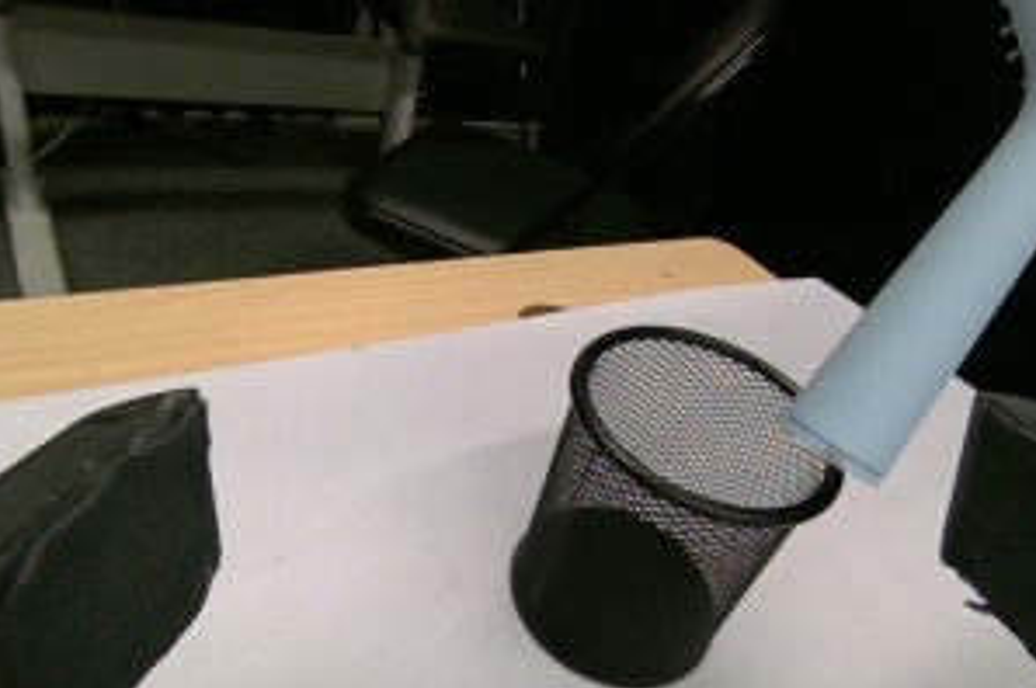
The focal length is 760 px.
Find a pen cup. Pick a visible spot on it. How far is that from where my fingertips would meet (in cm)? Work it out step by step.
Where the fingertips would meet: pixel (595, 467), depth ~ 11.4 cm
Pen cup: pixel (651, 582), depth ~ 23.4 cm
Forward = object depth - fingertip depth = 23.4 - 11.4 = 12.0 cm
Right of the fingertips ~ 2.8 cm
Down from the fingertips ~ 4.4 cm
Distance = sqrt(forward**2 + right**2 + down**2) = sqrt(12.0**2 + 2.8**2 + 4.4**2) = 13.1 cm
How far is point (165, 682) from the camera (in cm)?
23.0
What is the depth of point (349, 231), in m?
1.764
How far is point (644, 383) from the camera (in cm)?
28.0
